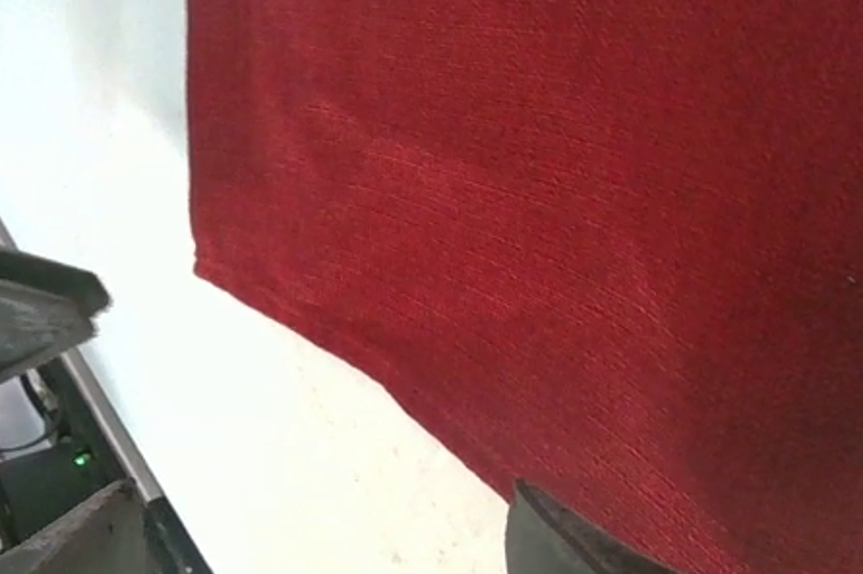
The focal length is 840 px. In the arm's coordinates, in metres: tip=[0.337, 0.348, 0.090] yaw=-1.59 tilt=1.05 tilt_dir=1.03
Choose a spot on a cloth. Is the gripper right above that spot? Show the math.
Cloth: pixel (653, 186)
Where the gripper would land: (589, 402)
Error right in the image ≈ 0.007 m
Error up in the image ≈ 0.049 m
Image right, in the arm's axes = (cos(yaw), sin(yaw)) = (cos(-1.59), sin(-1.59)) = (-0.019, -1.000)
Image up, in the arm's axes = (-sin(yaw), cos(yaw)) = (1.000, -0.019)
Move = error right × image right + error up × image up = 0.007 × (-0.019, -1.000) + 0.049 × (1.000, -0.019) = (0.049, -0.008) m
Target = tip + move = (0.337, 0.348) + (0.049, -0.008) = (0.386, 0.340) m
Length of the move = √(0.049² + (-0.008)²) = 0.050 m
Lined up (within 0.02 m)? 0.050 ≥ 0.02, so no
